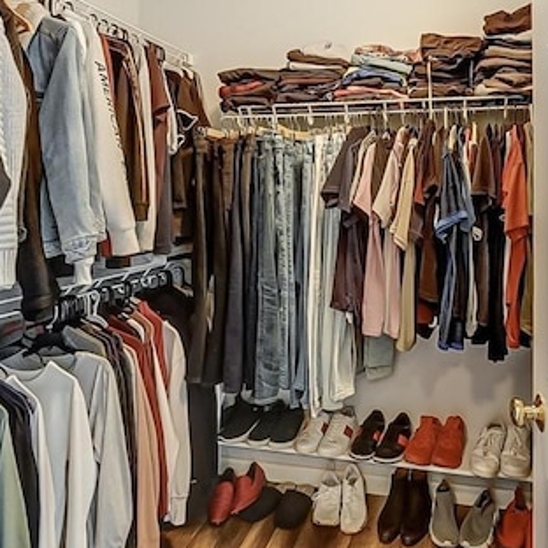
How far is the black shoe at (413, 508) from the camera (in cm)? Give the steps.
Edges: (423, 472), (412, 546)
True size across the line of sight ≈ 29.0 cm
Apparent size = √((423 - 412)² + (546 - 472)²) = 75 px
Focal length ≈ 530 px
Depth = focal length · true size / apparent size = 530 · 29.0 / 75 = 204.9 cm
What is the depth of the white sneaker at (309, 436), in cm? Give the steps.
Edges: (322, 412), (304, 454)
True size across the line of sight ≈ 19.3 cm
Apparent size = √((322 - 304)² + (454 - 412)²) = 46 px
Depth = focal length · true size / apparent size = 530 · 19.3 / 46 = 222.4 cm
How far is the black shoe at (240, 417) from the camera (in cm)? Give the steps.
Edges: (245, 400), (225, 440)
True size across the line of sight ≈ 19.8 cm
Apparent size = √((245 - 225)² + (440 - 400)²) = 45 px
Depth = focal length · true size / apparent size = 530 · 19.8 / 45 = 233.2 cm
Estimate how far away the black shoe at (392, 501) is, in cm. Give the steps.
Edges: (401, 468), (385, 543)
True size across the line of sight ≈ 30.1 cm
Apparent size = √((401 - 385)² + (543 - 468)²) = 77 px
Depth = focal length · true size / apparent size = 530 · 30.1 / 77 = 207.2 cm
